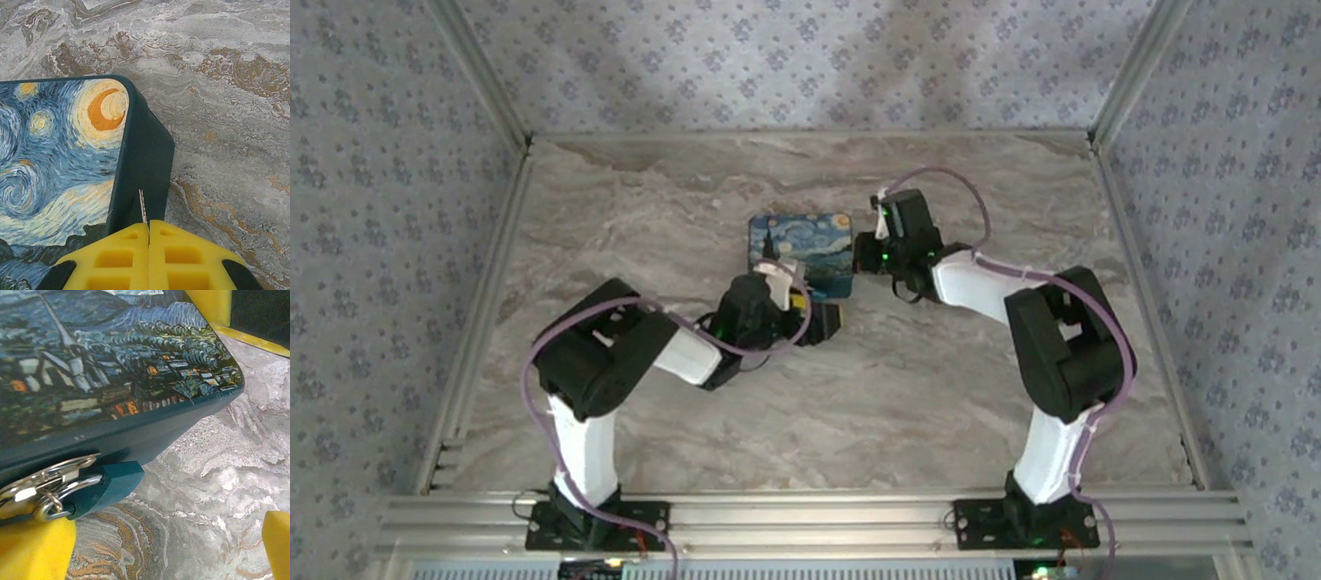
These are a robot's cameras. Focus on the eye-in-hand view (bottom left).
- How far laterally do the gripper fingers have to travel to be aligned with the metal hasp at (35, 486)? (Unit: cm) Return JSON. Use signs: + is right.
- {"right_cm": -3.2}
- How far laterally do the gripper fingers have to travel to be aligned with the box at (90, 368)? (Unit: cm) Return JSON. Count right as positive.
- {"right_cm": -1.9}
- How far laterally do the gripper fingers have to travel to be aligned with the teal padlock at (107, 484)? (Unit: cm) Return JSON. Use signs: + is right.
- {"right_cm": -2.0}
